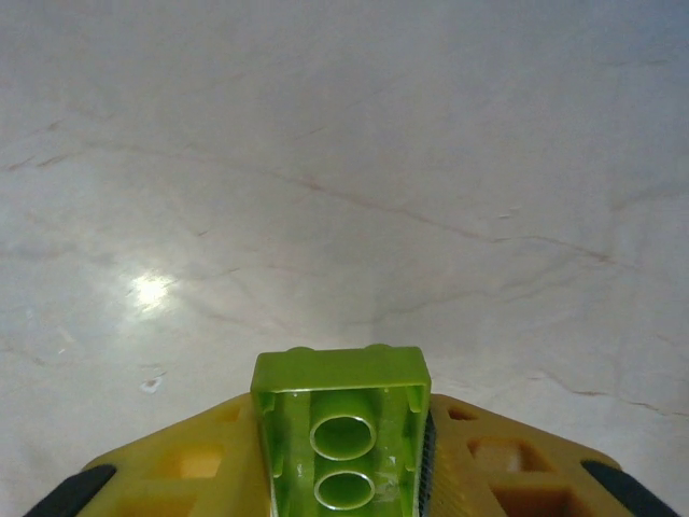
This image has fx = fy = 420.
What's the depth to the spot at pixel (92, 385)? Around 149 mm.
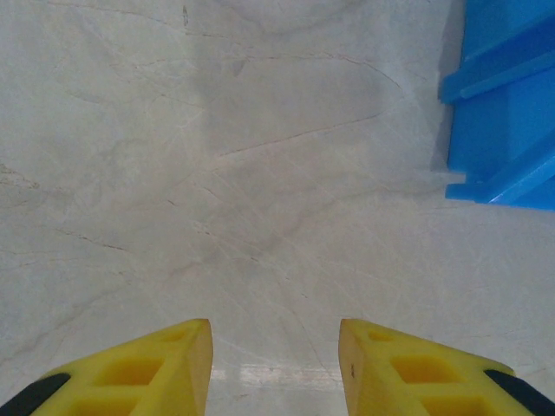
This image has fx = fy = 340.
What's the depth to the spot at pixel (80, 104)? Around 191 mm.
